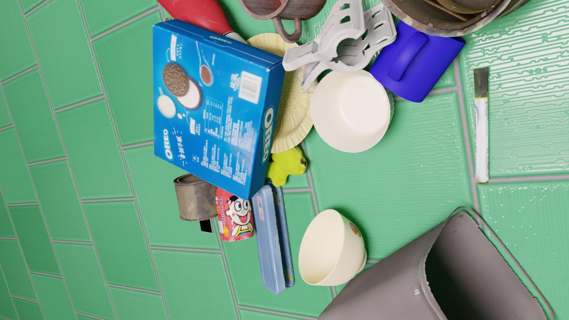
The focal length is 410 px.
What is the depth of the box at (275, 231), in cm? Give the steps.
Edge pixels: (265, 184), (280, 293)
True span ≈ 20.2 cm
Apparent span = √((280 − 265)² + (293 − 184)²) = 110 px
Depth = focal length × true span / apparent span = 410 × 20.2 / 110 = 75.3 cm
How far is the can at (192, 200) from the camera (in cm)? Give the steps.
Edge pixels: (190, 173), (190, 221)
True span ≈ 9.0 cm
Apparent span = 221 − 173 = 48 px
Depth = focal length × true span / apparent span = 410 × 9.0 / 48 = 76.9 cm
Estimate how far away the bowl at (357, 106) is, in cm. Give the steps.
Edge pixels: (310, 111), (393, 111)
True span ≈ 11.5 cm
Apparent span = 393 − 310 = 83 px
Depth = focal length × true span / apparent span = 410 × 11.5 / 83 = 56.8 cm
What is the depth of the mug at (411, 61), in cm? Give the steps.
Edge pixels: (458, 36), (417, 102)
True span ≈ 9.3 cm
Apparent span = √((458 − 417)² + (102 − 36)²) = 78 px
Depth = focal length × true span / apparent span = 410 × 9.3 / 78 = 48.9 cm
